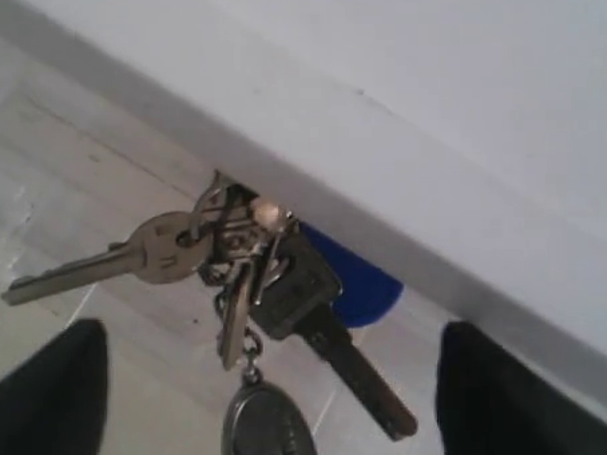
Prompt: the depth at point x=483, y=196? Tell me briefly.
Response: Roughly 108mm from the viewpoint.

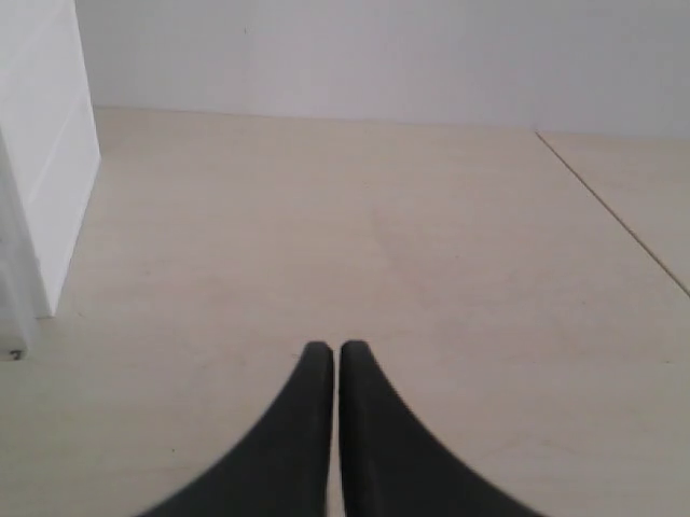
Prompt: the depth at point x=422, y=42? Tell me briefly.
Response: Roughly 619mm from the viewpoint.

